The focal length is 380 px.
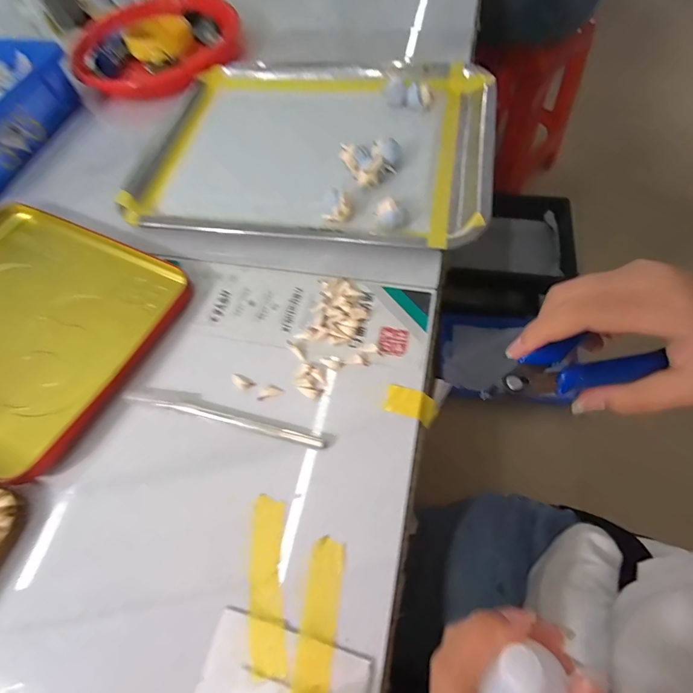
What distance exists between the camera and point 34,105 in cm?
43.0

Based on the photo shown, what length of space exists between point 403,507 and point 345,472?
4.3 cm

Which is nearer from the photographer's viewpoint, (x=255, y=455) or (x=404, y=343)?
(x=255, y=455)

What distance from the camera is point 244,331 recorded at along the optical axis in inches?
12.22

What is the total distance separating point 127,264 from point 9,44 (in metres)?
0.355

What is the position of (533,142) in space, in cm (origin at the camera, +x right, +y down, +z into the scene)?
(67.4, -73.5, 136.5)

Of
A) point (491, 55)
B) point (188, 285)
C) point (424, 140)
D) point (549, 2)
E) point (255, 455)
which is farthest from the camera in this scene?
point (491, 55)

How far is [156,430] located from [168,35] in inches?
21.28

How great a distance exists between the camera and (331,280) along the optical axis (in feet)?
1.058

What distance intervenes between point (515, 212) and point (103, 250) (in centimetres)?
112.9

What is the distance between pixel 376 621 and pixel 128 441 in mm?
202

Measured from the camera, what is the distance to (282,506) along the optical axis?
0.248 meters

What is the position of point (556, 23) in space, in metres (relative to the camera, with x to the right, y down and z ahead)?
(0.522, -0.803, 0.940)

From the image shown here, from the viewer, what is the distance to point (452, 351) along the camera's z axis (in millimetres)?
1088

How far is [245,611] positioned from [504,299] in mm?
1009

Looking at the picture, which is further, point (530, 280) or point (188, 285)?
point (530, 280)

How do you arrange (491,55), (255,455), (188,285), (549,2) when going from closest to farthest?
(255,455)
(188,285)
(549,2)
(491,55)

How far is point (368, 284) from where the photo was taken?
318 mm

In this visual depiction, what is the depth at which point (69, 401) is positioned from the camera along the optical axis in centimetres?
29.4

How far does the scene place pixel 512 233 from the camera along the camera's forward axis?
115.2cm

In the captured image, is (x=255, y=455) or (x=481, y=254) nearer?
(x=255, y=455)

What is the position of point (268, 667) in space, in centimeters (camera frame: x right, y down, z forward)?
(-4.3, 17.6, 20.8)

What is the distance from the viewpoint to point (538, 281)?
1001mm
